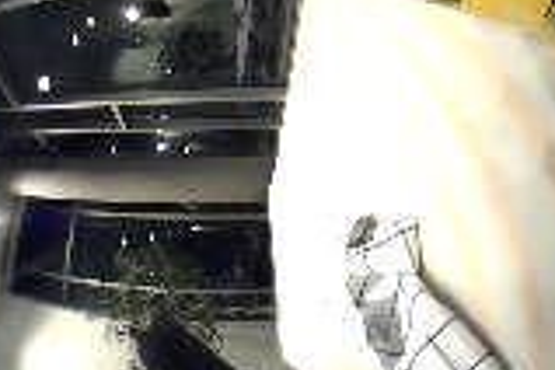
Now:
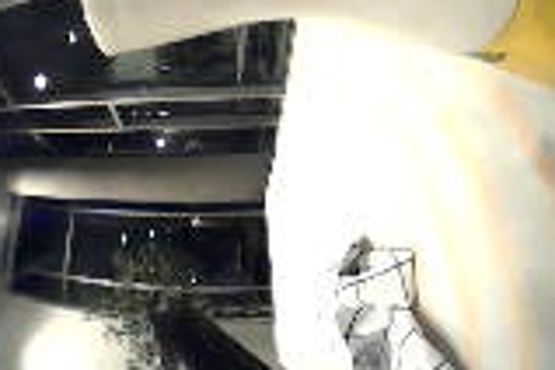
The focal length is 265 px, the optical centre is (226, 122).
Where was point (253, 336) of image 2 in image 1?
[251, 337]
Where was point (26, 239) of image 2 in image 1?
[26, 239]
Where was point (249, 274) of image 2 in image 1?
[250, 276]
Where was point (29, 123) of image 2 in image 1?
[31, 124]
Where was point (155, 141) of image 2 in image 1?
[156, 144]
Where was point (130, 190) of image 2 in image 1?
[132, 191]
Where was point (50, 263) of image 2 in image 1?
[51, 264]
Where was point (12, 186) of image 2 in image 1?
[13, 187]
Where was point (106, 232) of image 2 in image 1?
[107, 233]
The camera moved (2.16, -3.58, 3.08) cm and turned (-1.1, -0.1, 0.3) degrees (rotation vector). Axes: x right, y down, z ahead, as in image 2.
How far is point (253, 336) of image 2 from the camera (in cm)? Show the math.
Match in image 1: (251, 337)
Lens distortion: too large to triangulate
Depth by eye ≈ 249.2 cm
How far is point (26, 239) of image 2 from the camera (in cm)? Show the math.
Match in image 1: (26, 239)
Lens distortion: too large to triangulate
Depth by eye ≈ 331.4 cm
